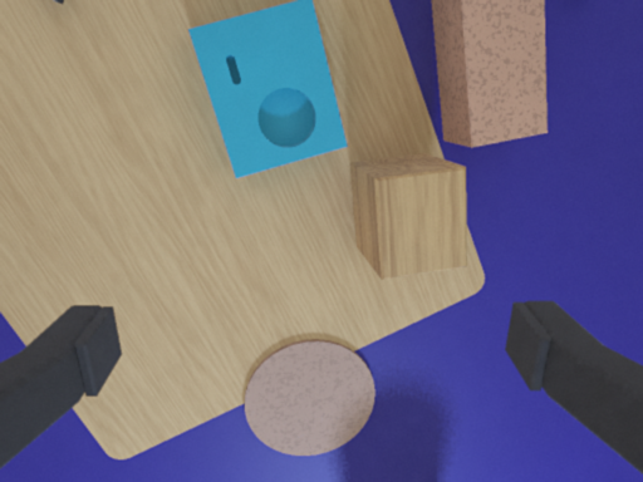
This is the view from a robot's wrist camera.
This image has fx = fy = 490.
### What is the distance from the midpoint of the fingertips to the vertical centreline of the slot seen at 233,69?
2.5 inches

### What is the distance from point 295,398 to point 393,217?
6.6 inches

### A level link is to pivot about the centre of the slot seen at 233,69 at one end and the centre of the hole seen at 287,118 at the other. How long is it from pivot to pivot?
1.5 inches

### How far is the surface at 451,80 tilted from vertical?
0°

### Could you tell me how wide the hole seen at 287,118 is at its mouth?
1.3 inches

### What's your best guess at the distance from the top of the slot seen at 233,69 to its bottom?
0.3 inches

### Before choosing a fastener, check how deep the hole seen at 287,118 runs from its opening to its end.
0.4 inches

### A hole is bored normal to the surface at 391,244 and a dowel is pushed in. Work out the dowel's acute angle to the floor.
90°

